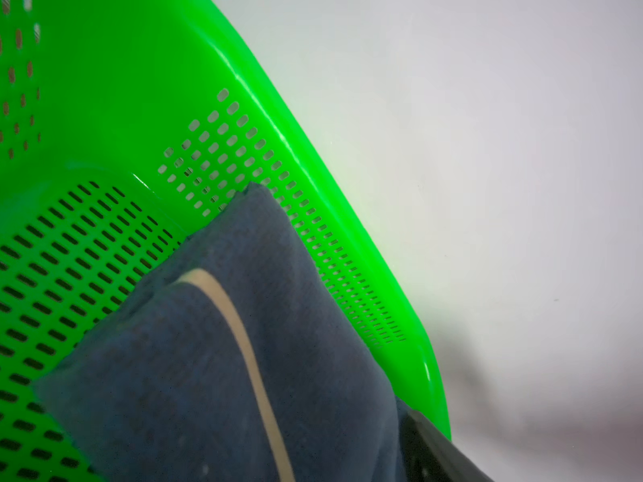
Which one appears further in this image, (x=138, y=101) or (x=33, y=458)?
(x=138, y=101)

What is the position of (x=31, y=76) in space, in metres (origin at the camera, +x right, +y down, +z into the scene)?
(-0.135, -0.072, 0.115)

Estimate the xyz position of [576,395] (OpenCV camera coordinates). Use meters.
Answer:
(0.250, 0.142, 0.287)

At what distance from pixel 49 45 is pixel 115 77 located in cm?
2.6

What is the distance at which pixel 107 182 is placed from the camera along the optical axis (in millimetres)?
159

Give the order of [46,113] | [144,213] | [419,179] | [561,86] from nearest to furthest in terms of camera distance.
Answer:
1. [46,113]
2. [561,86]
3. [144,213]
4. [419,179]

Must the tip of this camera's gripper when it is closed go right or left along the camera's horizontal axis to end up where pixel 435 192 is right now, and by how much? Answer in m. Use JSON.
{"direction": "right", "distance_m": 0.089}

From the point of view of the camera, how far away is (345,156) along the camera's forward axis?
0.658 ft

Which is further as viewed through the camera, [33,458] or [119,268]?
[119,268]

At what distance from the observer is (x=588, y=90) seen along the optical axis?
0.150 metres

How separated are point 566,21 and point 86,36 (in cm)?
22.1

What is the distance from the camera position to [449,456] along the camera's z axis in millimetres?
73

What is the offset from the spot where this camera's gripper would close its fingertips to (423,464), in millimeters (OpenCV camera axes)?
(38, 7, -14)

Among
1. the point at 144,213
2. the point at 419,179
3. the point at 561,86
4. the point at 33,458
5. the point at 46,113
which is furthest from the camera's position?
the point at 419,179

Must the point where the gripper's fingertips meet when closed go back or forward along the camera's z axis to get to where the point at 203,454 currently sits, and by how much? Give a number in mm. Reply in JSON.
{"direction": "back", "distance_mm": 38}

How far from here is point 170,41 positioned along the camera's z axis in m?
0.131

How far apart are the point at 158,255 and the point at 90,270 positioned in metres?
0.040

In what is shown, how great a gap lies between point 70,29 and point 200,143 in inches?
2.84

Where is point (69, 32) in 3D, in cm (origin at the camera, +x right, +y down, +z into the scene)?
(-11.5, -8.9, 11.5)

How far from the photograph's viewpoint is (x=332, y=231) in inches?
8.15

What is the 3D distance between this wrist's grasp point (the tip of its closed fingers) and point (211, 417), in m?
0.041

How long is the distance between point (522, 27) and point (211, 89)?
6.21 inches

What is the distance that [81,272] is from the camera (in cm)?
13.6

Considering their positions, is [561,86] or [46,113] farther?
[561,86]

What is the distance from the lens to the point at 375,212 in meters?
0.223

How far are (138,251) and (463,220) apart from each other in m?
0.228

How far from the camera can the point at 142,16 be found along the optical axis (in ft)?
0.399
